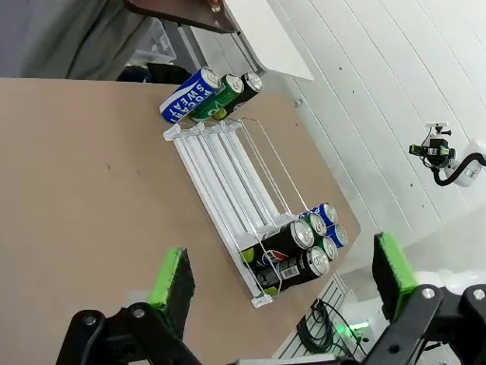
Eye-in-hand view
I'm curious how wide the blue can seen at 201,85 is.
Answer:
5.2 cm wide.
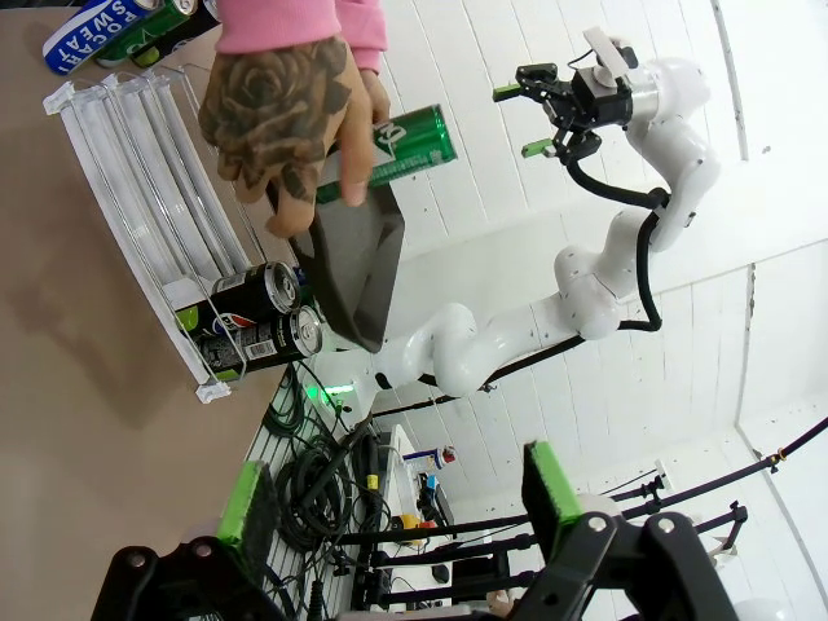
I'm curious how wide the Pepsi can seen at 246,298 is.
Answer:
5.4 cm wide.
